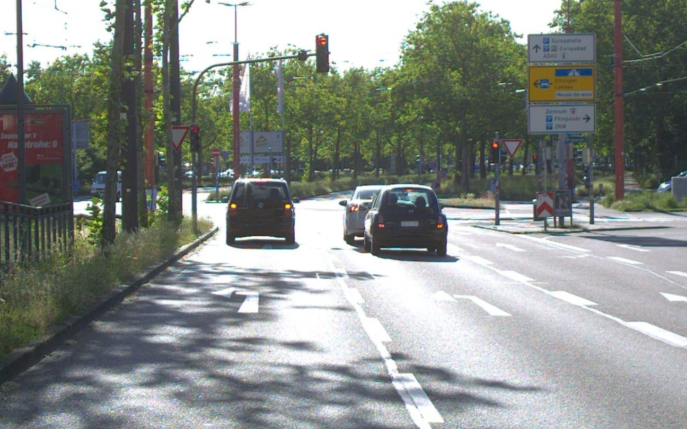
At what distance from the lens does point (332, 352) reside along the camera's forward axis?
652 inches

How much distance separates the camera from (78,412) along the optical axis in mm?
11950

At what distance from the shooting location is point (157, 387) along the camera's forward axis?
13.6 metres

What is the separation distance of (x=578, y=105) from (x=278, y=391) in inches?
1847

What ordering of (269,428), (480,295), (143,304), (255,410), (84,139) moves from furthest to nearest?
(84,139), (480,295), (143,304), (255,410), (269,428)

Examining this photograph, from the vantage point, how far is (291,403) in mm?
12720

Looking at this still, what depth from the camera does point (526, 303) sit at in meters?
23.8

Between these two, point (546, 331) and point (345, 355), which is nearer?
point (345, 355)

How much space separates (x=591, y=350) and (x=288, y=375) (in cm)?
401

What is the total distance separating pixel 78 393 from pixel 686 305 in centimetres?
1241

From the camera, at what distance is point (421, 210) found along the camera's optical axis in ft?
128

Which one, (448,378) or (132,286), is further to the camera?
(132,286)

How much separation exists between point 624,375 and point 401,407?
9.92ft

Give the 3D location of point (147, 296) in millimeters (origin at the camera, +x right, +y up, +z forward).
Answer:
(-2492, -1042, 23080)

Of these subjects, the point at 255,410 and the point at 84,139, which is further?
the point at 84,139

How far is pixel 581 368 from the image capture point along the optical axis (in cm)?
1553

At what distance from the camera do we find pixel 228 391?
1336 centimetres

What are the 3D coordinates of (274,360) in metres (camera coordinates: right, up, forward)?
(-0.60, -1.25, 15.67)

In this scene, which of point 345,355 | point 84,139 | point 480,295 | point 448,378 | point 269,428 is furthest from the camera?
point 84,139

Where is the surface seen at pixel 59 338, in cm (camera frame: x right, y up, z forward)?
(-250, -108, 1594)

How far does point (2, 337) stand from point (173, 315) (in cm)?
591

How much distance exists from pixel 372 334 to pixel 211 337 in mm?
1744

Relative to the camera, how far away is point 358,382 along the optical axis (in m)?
14.3
